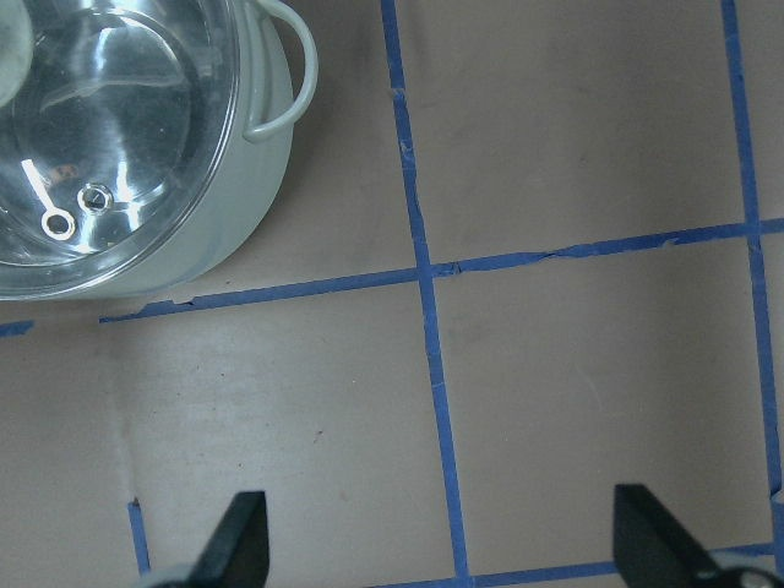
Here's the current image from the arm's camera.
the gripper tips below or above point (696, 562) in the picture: above
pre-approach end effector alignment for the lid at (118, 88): left 7 in; up 7 in
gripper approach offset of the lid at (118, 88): 8 in
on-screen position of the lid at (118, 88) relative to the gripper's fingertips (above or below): above
